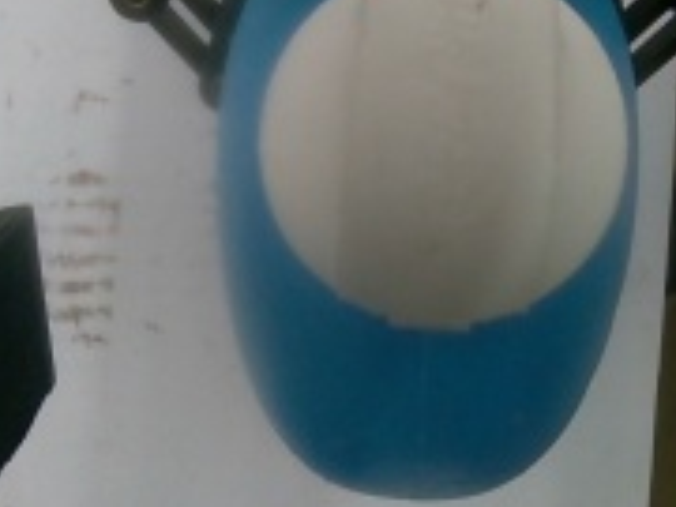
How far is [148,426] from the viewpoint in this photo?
0.34 meters

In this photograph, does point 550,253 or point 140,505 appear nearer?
point 550,253

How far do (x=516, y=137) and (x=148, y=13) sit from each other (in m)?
0.09

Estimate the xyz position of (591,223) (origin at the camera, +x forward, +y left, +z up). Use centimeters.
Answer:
(7.8, -2.4, 0.3)

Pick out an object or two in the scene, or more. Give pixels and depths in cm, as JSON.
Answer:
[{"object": "cap", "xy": [445, 118], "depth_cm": 7.1}]

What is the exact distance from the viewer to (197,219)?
1.104 ft

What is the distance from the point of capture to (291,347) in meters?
0.10

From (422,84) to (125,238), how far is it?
0.28 metres

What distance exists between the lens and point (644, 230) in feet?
1.07

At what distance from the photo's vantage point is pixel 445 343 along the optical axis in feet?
0.32

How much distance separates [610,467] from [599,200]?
283 millimetres

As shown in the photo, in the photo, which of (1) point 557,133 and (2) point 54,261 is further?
(2) point 54,261

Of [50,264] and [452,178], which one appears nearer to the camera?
[452,178]

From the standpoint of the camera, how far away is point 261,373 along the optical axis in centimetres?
11.2

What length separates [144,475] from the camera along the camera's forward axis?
0.34m

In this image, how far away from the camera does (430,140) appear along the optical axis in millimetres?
71

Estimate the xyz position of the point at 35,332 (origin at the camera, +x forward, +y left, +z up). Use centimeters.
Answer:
(9.6, 3.5, -0.9)

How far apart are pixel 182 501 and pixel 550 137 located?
0.996 ft
